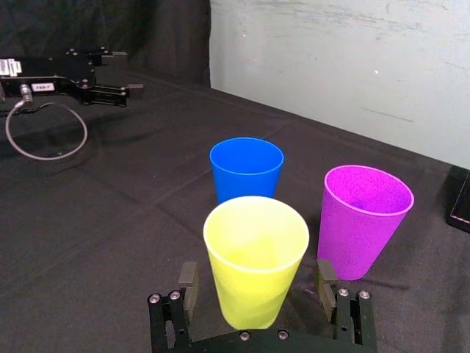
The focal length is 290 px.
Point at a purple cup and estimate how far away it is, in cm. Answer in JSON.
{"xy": [368, 201], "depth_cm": 25.0}
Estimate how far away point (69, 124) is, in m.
0.473
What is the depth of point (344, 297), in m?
0.149
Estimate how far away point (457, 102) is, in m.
0.577
